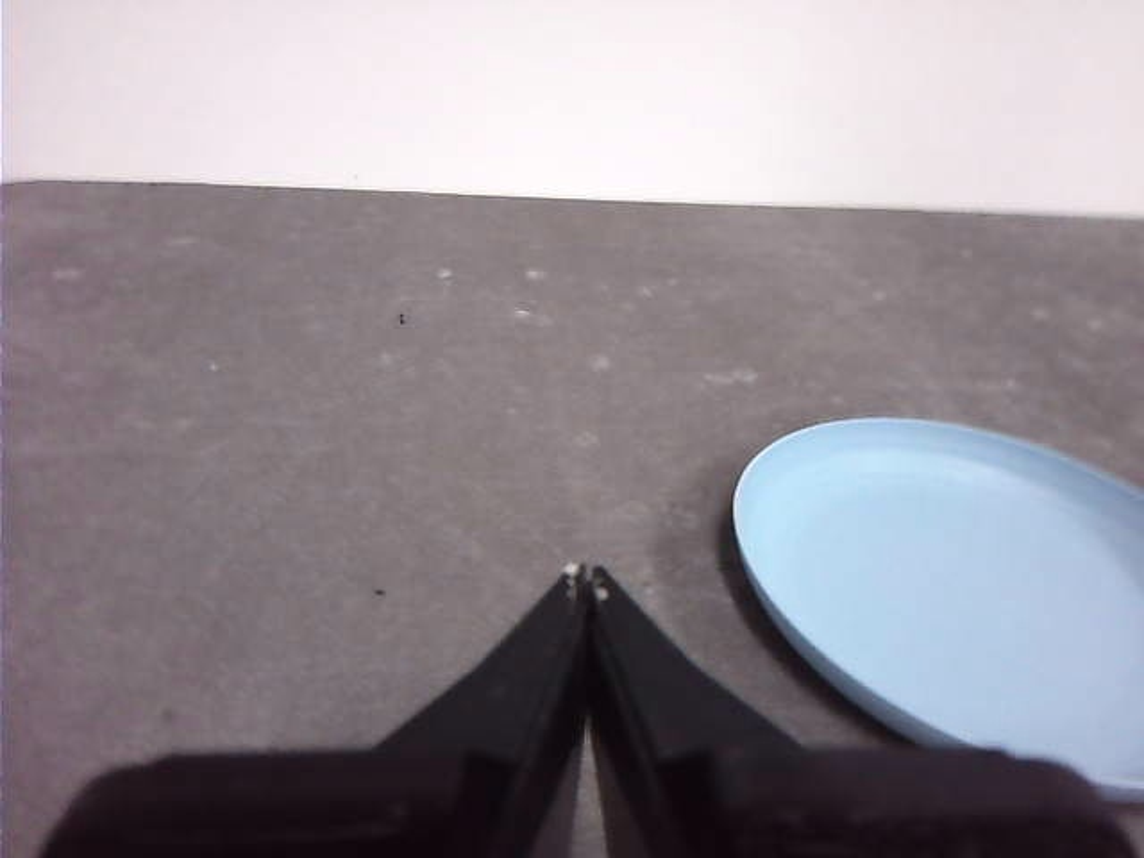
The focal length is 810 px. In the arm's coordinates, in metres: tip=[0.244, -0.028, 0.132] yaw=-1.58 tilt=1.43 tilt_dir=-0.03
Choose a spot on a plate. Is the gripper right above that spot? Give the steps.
Plate: pixel (948, 580)
Going straight down, the gripper lands: below the image
Error right in the image ~ 0.158 m
Error up in the image ~ 0.166 m
Image right, in the arm's axes = (cos(yaw), sin(yaw)) = (cos(-1.58), sin(-1.58)) = (-0.009, -1.000)
Image up, in the arm's axes = (-sin(yaw), cos(yaw)) = (1.000, -0.009)
Move = error right * image right + error up * image up = 0.158 * (-0.009, -1.000) + 0.166 * (1.000, -0.009) = (0.165, -0.159) m
New position = tip + move = (0.244, -0.028) + (0.165, -0.159) = (0.409, -0.187) m
Distance to move = sqrt(0.165**2 + (-0.159)**2) = 0.229 m
Lined up (within 0.02 m)? 0.229 >= 0.02, so no
